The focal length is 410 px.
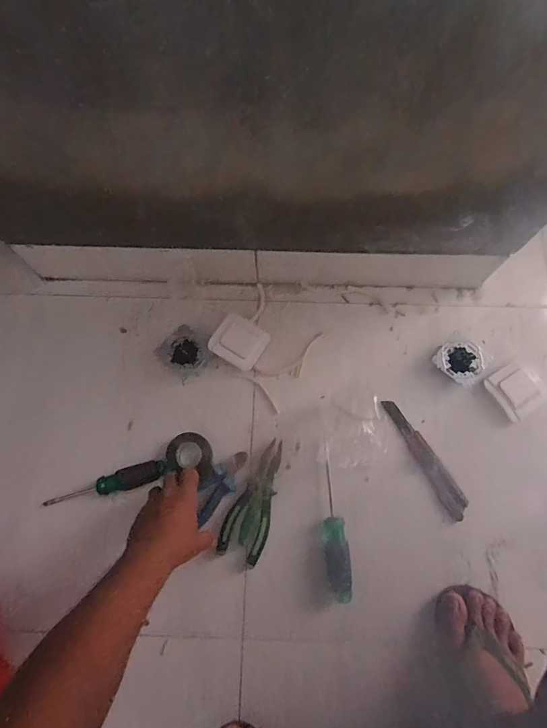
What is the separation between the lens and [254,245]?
579 millimetres

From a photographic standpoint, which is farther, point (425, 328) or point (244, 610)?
point (425, 328)

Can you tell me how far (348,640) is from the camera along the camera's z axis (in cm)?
56.4

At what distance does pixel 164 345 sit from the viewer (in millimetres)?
655

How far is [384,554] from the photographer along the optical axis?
1.907 feet

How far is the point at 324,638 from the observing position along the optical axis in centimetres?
56.9

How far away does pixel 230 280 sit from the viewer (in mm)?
685

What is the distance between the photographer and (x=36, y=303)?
0.708 meters

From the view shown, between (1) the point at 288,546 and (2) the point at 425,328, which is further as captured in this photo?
(2) the point at 425,328

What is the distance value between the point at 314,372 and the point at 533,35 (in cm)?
45.5

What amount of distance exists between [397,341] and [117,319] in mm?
470

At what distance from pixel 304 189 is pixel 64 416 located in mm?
503

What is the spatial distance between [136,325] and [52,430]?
212mm

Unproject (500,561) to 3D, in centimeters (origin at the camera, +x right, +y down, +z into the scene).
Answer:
(32.1, 28.0, 57.9)

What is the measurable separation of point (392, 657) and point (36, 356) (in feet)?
2.298

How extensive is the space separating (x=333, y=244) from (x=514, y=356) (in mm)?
345

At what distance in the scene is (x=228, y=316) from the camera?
2.189 ft

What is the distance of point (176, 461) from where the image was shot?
0.613 metres

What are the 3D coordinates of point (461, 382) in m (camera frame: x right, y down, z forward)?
(0.288, 0.028, 0.626)

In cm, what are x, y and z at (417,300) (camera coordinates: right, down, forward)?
(24.4, -10.8, 69.3)

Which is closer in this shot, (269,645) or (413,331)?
(269,645)
